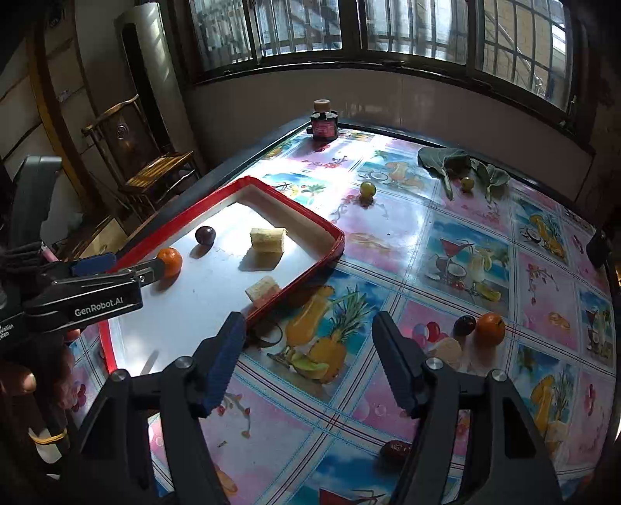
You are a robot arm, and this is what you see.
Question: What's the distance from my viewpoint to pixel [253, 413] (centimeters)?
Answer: Pixel [253, 413] sits about 16.5cm away.

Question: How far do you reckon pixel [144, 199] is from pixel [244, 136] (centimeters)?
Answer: Somewhere around 80.7cm.

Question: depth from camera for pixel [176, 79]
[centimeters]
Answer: About 118.0cm from the camera.

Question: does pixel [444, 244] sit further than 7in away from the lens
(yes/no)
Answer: Yes

